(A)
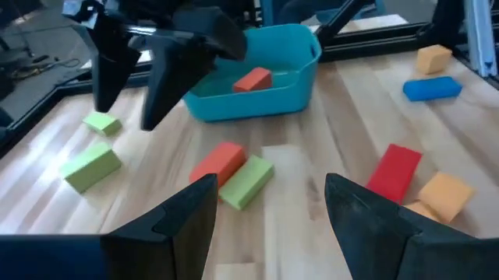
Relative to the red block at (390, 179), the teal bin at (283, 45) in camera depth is farther.
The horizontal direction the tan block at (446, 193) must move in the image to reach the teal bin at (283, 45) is left.
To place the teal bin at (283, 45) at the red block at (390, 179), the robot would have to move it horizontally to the right in the image.
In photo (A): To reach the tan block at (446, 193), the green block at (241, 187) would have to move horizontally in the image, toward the right.
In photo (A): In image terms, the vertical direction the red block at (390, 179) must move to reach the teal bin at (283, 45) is up.
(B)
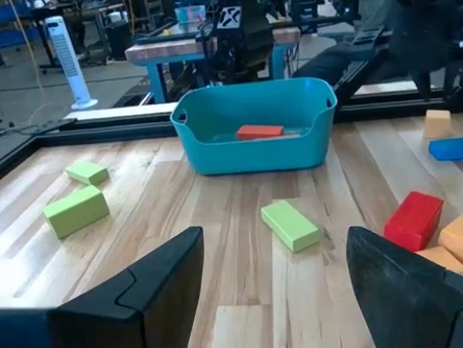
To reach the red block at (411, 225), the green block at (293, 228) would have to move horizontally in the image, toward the right.
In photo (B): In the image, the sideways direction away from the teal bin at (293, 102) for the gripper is left.
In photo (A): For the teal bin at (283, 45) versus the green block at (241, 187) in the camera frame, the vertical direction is up.
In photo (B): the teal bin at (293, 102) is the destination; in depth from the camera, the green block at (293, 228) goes farther
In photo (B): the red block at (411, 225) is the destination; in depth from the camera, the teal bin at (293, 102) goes closer
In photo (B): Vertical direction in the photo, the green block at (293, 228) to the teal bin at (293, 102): up.
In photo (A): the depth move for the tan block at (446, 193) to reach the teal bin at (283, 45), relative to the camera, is farther
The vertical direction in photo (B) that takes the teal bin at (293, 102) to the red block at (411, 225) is down.
